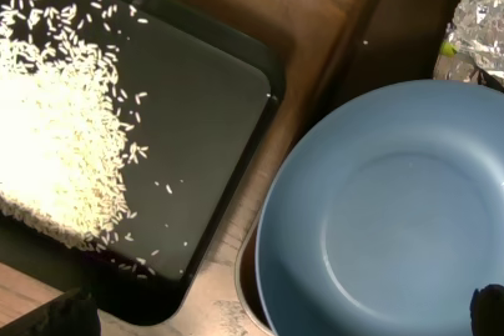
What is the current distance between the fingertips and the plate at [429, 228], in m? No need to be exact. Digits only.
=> 0.21
